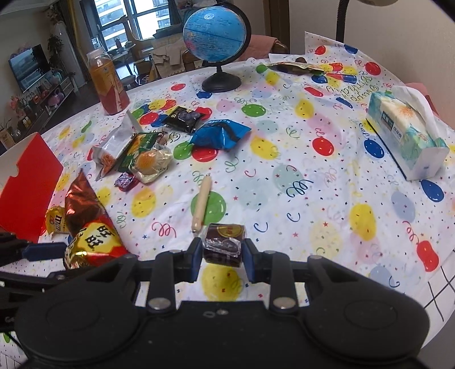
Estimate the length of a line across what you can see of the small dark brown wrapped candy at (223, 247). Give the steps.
Actual size: about 3.1 cm
Opposite edges: (221, 265), (226, 223)
Size in the image = sqrt((226 - 221)^2 + (265 - 223)^2) = 42 px
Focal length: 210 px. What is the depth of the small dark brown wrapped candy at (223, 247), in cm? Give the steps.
Depth = focal length * actual size / size in the image = 210 * 3.1 / 42 = 15.5 cm
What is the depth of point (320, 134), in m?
0.32
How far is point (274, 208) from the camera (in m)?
0.25
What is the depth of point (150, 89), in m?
0.54
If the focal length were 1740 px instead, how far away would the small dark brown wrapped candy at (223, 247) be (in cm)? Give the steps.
Depth = focal length * actual size / size in the image = 1740 * 3.1 / 42 = 128.4 cm
